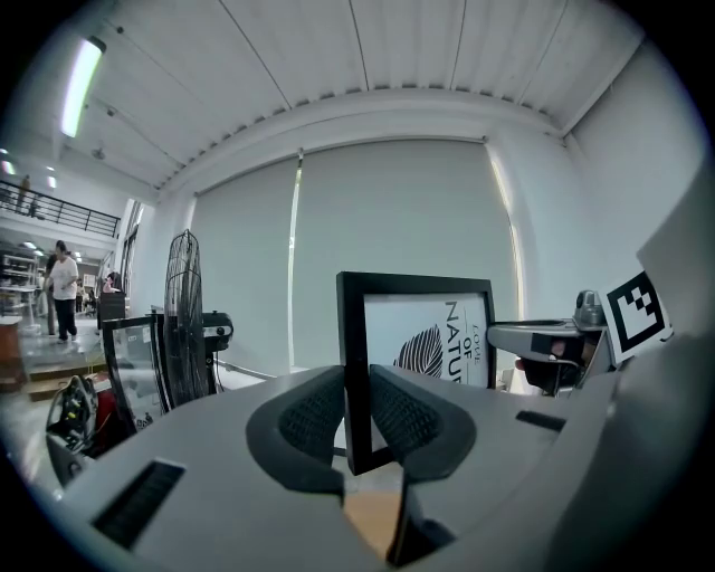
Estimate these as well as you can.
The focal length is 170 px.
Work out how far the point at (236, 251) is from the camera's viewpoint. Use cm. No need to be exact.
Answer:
roughly 166 cm
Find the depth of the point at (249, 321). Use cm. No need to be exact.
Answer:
roughly 158 cm
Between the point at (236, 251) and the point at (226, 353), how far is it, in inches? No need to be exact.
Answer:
roughly 48 in
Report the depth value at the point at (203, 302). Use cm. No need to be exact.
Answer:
roughly 176 cm
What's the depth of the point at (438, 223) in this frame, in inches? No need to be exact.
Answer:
roughly 50 in
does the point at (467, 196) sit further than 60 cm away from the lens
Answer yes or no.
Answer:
yes
